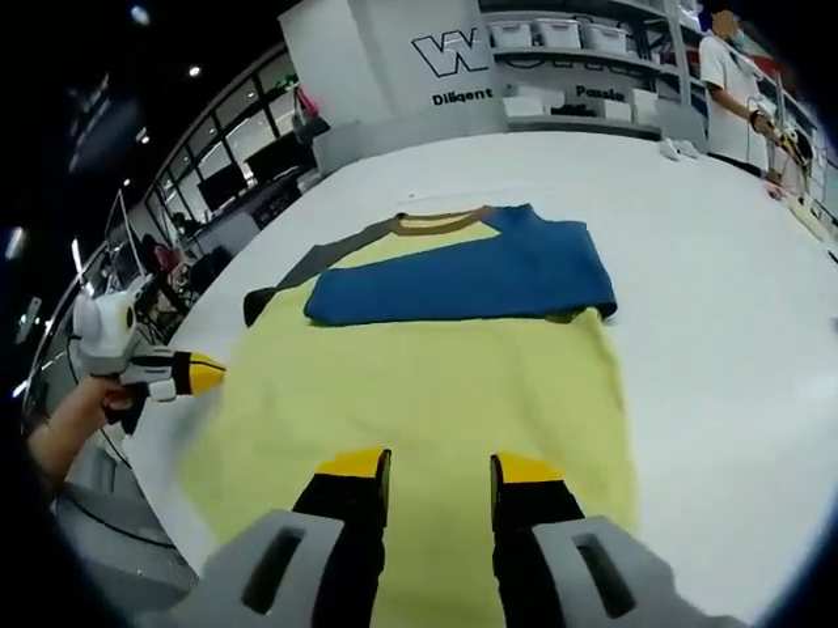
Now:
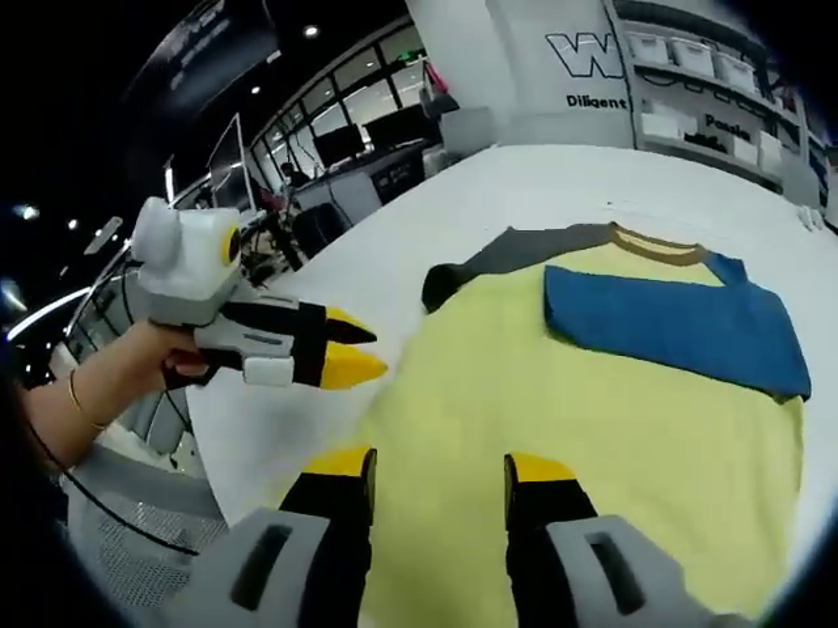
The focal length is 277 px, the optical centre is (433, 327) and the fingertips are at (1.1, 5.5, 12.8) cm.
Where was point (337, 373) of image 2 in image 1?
[199, 383]
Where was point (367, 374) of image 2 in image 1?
[214, 380]
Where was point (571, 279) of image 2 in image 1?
[340, 275]
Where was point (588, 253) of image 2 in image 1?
[367, 248]
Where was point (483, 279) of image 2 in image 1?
[281, 294]
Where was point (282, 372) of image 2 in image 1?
[169, 388]
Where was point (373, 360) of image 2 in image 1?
[216, 370]
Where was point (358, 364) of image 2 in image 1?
[208, 375]
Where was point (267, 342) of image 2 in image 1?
[158, 372]
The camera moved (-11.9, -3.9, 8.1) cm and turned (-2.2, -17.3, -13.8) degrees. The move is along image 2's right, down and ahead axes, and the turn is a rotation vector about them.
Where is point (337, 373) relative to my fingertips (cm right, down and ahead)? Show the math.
Match in image 1: (199, 383)
Lens distortion: too large to triangulate
Depth by eye: about 16.8 cm
Right of the camera: about -6.2 cm
Down from the camera: about 3.0 cm
Offset = (right, down, depth) - fingertips = (-6.2, 3.0, 16.8) - (1.1, 5.5, 12.8) = (-7.3, -2.5, 4.0) cm
Between the fingers? no
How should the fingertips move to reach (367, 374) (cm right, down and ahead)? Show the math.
Match in image 1: (214, 380)
Lens distortion: too large to triangulate
Depth by eye: about 17.9 cm
Right of the camera: about -4.5 cm
Down from the camera: about 3.2 cm
Offset = (right, down, depth) - fingertips = (-4.5, 3.2, 17.9) - (1.1, 5.5, 12.8) = (-5.6, -2.3, 5.1) cm
Between the fingers? no
